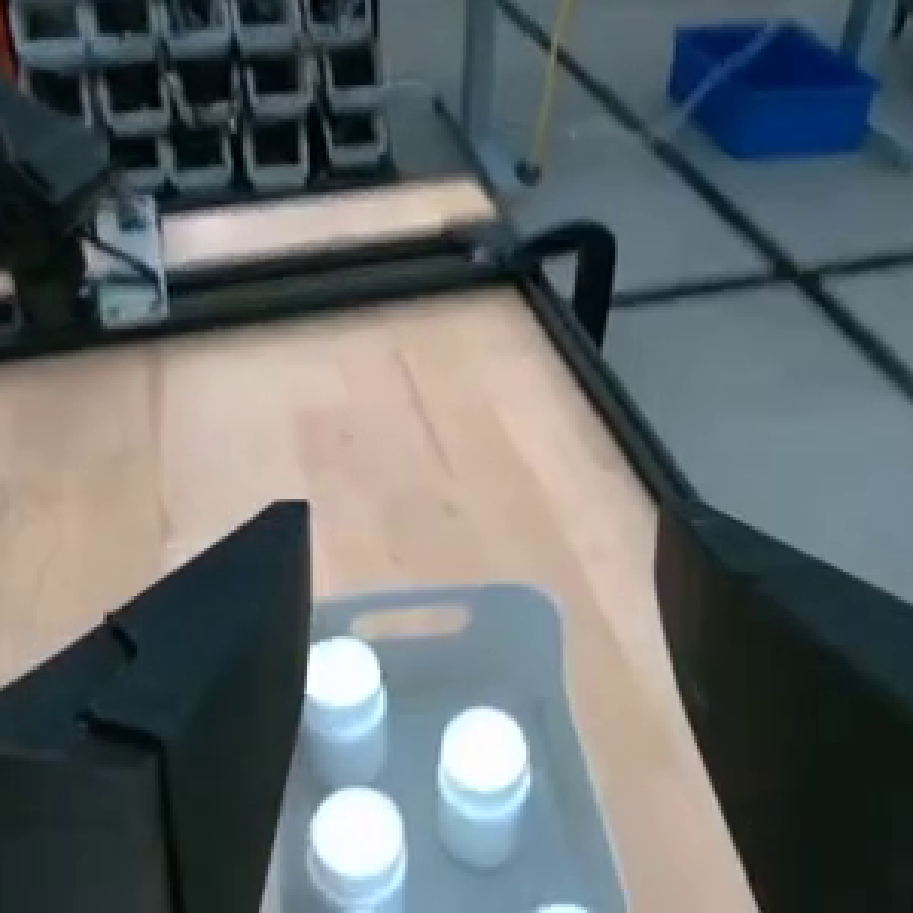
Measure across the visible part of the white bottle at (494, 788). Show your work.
Real size: about 3.6 cm
Edges: (439, 788), (528, 788)
Size in pixels = 528 - 439 = 89 px
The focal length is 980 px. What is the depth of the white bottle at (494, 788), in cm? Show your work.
Depth = focal length * real size / size in pixels = 980 * 3.6 / 89 = 39.6 cm
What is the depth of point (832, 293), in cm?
228.3
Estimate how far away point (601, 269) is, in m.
0.814
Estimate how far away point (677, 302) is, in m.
2.269
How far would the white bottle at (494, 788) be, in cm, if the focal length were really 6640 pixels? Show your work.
Depth = focal length * real size / size in pixels = 6640 * 3.6 / 89 = 268.6 cm
